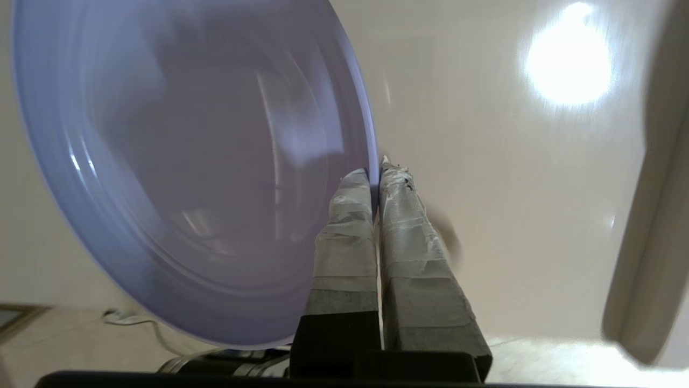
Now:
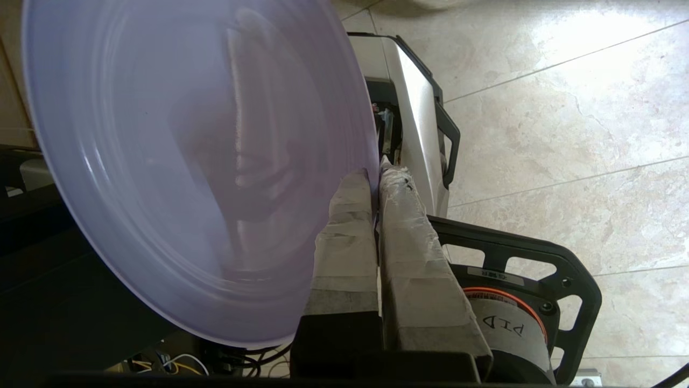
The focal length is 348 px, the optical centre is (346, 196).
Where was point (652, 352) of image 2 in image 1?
out of view
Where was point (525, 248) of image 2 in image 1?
out of view
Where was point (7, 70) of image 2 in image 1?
out of view
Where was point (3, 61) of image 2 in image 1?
out of view
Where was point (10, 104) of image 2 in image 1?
out of view
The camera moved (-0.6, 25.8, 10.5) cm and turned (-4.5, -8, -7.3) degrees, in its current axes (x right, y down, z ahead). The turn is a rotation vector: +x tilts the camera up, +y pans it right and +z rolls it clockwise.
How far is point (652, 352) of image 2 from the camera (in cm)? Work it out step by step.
Match in image 1: out of view, so can't triangulate
Estimated depth ~ 113.6 cm
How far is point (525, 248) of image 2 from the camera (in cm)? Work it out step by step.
Match in image 1: out of view, so can't triangulate
Estimated depth ~ 27.4 cm
